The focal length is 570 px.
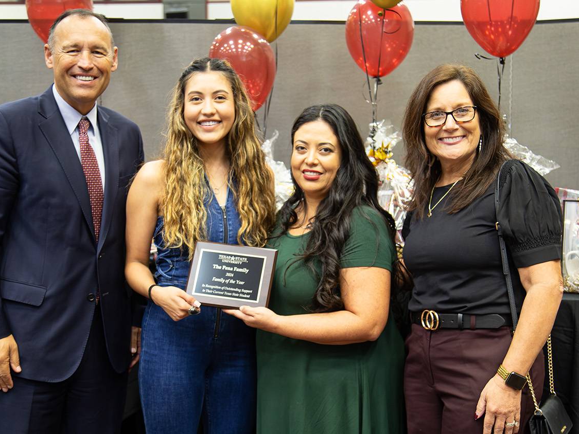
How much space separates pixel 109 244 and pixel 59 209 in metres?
0.20

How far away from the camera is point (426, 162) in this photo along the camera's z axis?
74.9 inches

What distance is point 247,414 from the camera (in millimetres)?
1900

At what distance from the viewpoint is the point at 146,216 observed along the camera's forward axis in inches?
74.7

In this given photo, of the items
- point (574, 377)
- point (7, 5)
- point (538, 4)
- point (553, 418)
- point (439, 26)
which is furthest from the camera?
point (7, 5)

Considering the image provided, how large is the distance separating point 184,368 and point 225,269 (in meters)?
0.37

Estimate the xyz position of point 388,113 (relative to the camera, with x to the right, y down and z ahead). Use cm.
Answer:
(65, -68, 373)

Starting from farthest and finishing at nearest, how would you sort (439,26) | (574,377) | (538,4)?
(439,26) → (538,4) → (574,377)

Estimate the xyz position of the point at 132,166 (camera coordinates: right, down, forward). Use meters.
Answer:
(-0.57, -0.18, 2.05)

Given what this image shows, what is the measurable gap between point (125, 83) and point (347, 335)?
2.58 metres

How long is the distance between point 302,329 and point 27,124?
112 centimetres

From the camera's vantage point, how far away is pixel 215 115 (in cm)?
190

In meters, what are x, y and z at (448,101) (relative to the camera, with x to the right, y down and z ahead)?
(0.48, -0.35, 1.73)

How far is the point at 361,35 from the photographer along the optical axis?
3141 mm

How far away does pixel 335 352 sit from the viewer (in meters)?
1.78

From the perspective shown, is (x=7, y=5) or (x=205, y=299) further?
(x=7, y=5)

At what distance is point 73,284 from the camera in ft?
6.12

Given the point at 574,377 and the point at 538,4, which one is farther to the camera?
the point at 538,4

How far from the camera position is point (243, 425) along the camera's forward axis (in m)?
1.89

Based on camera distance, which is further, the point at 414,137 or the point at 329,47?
the point at 329,47

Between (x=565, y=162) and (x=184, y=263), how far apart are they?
279cm

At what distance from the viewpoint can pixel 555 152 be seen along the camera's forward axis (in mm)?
3647

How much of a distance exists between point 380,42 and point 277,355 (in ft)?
6.40
